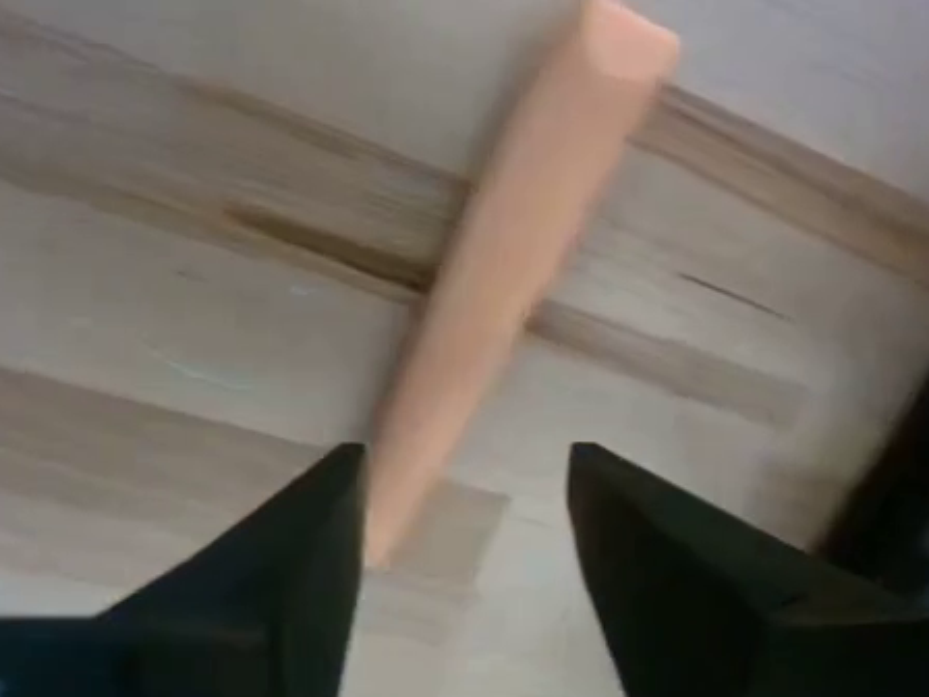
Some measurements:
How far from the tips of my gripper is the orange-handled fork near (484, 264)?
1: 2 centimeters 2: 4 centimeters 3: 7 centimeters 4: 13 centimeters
2
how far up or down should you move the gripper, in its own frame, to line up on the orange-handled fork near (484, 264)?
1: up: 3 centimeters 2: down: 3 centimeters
1
